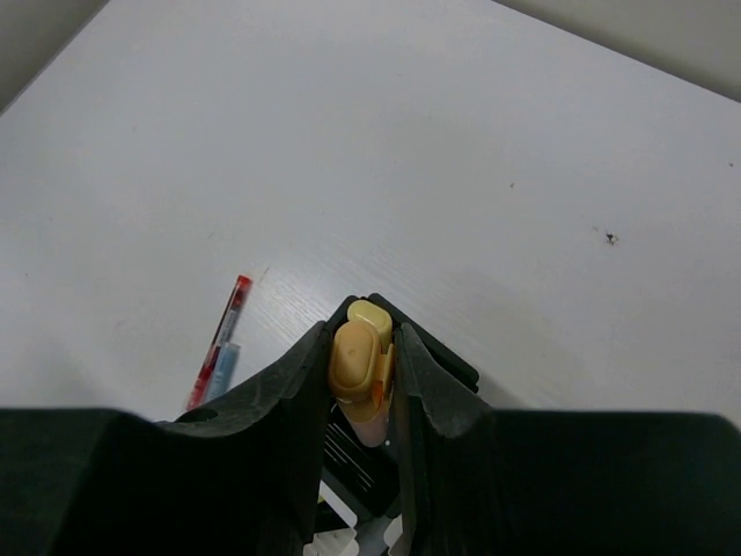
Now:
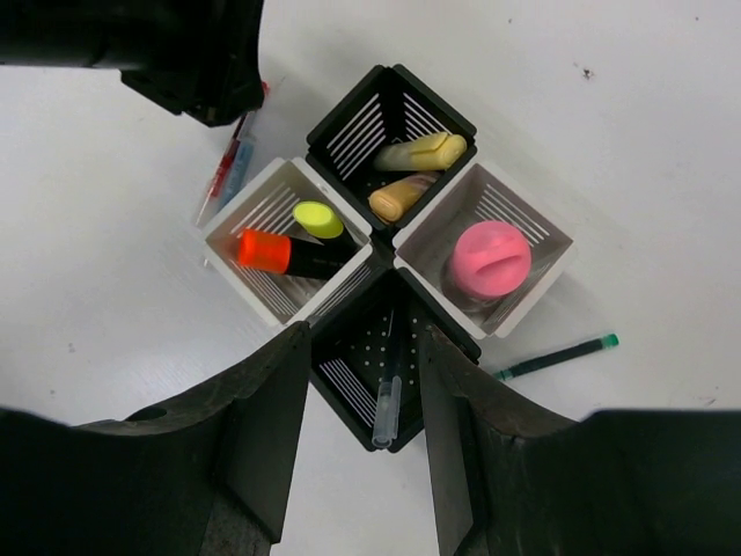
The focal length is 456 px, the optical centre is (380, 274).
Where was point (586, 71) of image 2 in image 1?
[609, 235]
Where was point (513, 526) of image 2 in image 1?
on the gripper
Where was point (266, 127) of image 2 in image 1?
[247, 330]
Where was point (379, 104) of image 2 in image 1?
hidden
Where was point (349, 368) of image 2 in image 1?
out of view
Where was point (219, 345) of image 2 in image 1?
out of view
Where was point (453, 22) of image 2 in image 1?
[447, 193]
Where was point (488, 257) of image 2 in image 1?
out of view
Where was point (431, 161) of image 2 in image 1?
hidden
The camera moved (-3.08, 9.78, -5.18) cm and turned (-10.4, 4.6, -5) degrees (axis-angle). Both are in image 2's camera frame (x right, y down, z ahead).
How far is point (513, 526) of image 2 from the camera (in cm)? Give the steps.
Match in image 1: it moves with the camera, so can't triangulate
Estimated depth: about 5.4 cm
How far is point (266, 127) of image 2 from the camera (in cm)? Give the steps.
Match in image 1: (247, 330)
Lens distortion: small
Without the rotation = (247, 330) rotated by (10.4, -4.6, 5) degrees = (206, 234)
Shift in y = 234 - 127 = 107 px
Pixels from centre = 234 - 274 = -40 px
Depth = (focal length * move down - pixels from centre * move ahead) / shift = (456 * 9.78 - (-40) * (-5.18)) / 107 = (4459.68 - 207.2) / 107 = 4252.48 / 107 = 39.7 cm
